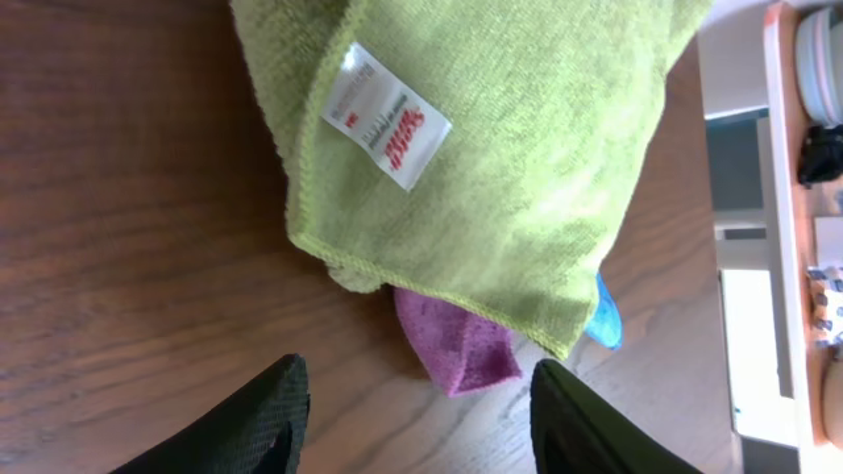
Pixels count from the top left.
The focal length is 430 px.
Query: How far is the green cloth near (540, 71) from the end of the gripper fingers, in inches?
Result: 3.8 in from the fingertips.
